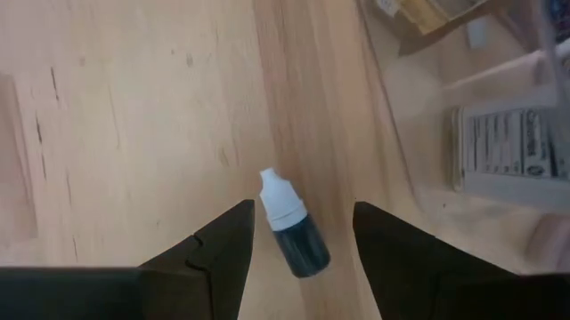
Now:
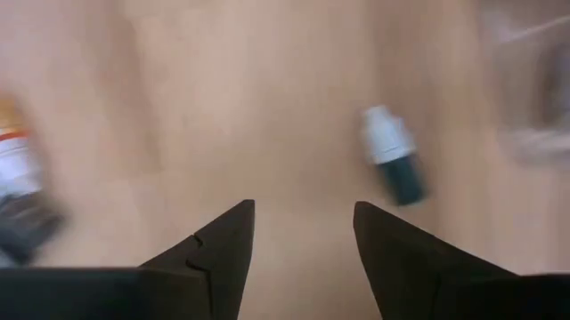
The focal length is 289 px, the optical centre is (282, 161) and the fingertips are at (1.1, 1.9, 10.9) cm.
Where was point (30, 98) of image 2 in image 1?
out of view
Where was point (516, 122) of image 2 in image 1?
[424, 182]
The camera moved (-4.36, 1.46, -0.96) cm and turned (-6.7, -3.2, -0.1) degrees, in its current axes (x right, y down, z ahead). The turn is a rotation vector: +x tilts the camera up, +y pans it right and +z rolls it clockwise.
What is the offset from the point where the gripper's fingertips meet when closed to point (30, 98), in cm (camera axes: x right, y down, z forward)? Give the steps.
Same point in image 1: out of view, so can't triangulate
Depth by eye ≈ 14.0 cm
Right of the camera = (x − centre x) × depth ÷ focal length = (30 − 282) × 14.0 ÷ 289 = -12.2 cm
Down from the camera = (y − centre y) × depth ÷ focal length = (98 − 161) × 14.0 ÷ 289 = -3.1 cm
From the fingertips = (right, down, depth) − fingertips = (-12.2, -3.1, 14.0) − (1.1, 1.9, 10.9) = (-13.3, -5.0, 3.1) cm
If I closed now, would that point be between the fingertips? no
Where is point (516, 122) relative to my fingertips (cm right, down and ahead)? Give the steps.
Same point in image 1: (424, 182)
Lens distortion: small
Corrected for the turn = (424, 182) rotated by (6.7, 3.2, 0.1) degrees = (444, 149)
Disparity in x = 444 − 516 = -72 px
Pixels from centre = 444 − 282 = 162 px
Depth = (focal length × move right − pixels from centre × move ahead) ÷ disparity = (289 × (-4.36) − 162 × (-0.96)) ÷ (-72) = (-1260.04 − (-155.52)) ÷ (-72) = -1104.52 ÷ (-72) = 15.3 cm
Right of the camera = (x − centre x) × depth ÷ focal length = (516 − 282) × 15.3 ÷ 289 = 12.4 cm
Down from the camera = (y − centre y) × depth ÷ focal length = (122 − 161) × 15.3 ÷ 289 = -2.1 cm
From the fingertips = (right, down, depth) − fingertips = (12.4, -2.1, 15.3) − (1.1, 1.9, 10.9) = (11.3, -4.0, 4.4) cm
If I closed now, would that point be between the fingertips? no
